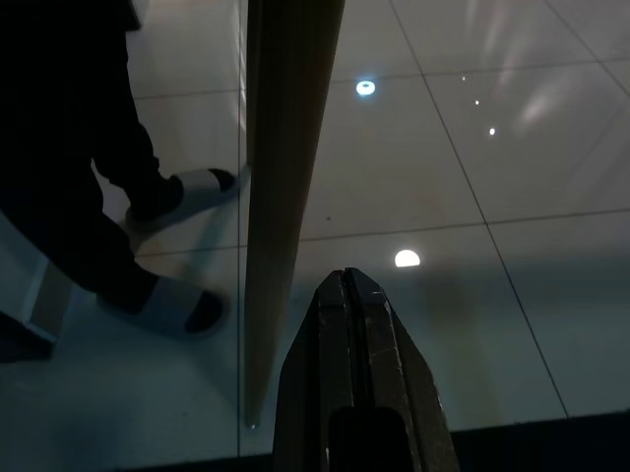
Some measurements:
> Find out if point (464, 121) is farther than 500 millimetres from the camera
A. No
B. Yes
B. Yes
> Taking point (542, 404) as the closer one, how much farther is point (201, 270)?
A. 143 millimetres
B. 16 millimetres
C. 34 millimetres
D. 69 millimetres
A. 143 millimetres
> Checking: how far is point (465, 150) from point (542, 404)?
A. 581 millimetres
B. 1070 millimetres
A. 581 millimetres
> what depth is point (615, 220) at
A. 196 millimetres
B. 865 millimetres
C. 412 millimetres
B. 865 millimetres
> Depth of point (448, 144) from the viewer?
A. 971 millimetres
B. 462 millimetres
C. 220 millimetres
A. 971 millimetres
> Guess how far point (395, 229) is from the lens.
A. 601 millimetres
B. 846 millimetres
B. 846 millimetres
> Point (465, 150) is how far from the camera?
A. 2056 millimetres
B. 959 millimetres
B. 959 millimetres
